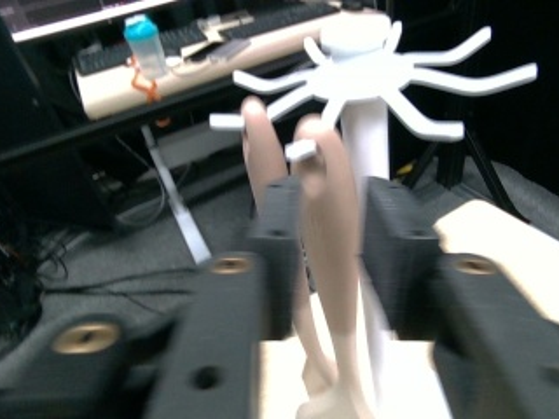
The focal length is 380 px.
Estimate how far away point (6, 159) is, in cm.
81.4
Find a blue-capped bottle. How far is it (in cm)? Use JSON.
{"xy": [142, 32], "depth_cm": 101.0}
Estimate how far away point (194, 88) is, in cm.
99.1
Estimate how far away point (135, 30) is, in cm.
100.5
